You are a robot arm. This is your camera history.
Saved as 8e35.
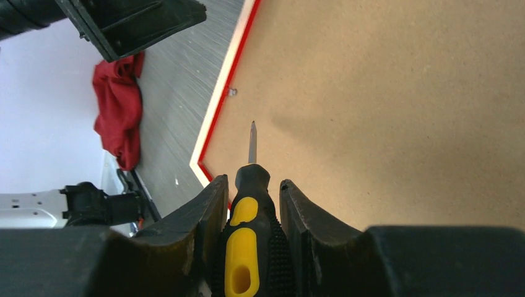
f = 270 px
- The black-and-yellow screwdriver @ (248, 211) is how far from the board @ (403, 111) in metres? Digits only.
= 0.132
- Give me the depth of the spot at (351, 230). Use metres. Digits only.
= 0.076
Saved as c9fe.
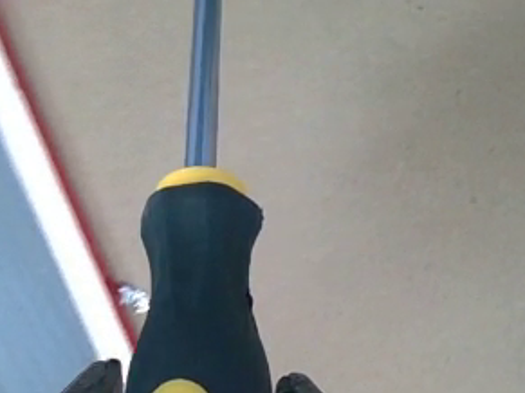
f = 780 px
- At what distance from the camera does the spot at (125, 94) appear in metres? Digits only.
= 0.324
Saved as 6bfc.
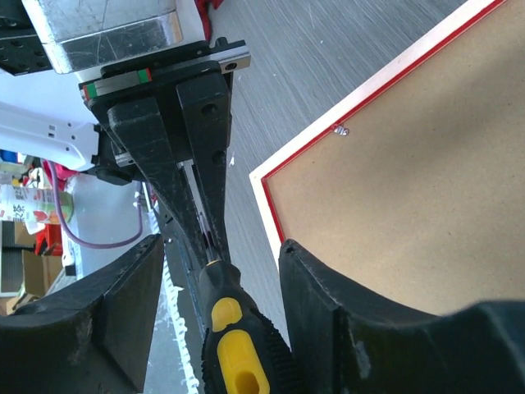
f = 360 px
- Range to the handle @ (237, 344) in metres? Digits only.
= 0.102
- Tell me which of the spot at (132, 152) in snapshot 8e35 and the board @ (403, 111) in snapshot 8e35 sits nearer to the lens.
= board @ (403, 111) in snapshot 8e35
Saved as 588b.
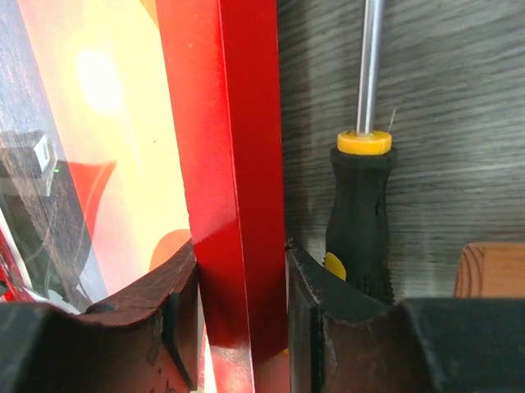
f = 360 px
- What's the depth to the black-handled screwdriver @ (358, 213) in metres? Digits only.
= 0.116
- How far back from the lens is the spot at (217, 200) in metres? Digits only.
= 0.103
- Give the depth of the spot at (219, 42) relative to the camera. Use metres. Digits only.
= 0.085
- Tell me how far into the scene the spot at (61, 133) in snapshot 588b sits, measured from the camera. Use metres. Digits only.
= 0.208
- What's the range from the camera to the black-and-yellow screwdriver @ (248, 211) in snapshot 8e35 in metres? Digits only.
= 0.114
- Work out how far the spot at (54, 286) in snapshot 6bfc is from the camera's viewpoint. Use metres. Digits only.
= 0.879
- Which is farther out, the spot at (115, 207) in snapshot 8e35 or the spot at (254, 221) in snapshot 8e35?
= spot at (115, 207) in snapshot 8e35
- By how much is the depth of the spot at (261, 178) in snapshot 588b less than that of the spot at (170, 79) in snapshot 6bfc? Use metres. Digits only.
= 0.051
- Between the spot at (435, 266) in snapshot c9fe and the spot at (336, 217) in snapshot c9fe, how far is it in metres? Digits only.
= 0.043
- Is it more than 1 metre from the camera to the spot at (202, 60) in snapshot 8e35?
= nope
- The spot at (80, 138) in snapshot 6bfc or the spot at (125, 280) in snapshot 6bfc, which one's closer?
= spot at (125, 280) in snapshot 6bfc
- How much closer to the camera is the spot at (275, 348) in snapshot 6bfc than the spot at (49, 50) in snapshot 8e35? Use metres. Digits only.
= 0.477
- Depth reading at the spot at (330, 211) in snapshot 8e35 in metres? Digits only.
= 0.224
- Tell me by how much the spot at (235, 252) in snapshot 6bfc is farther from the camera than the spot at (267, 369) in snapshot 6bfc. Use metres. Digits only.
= 0.377
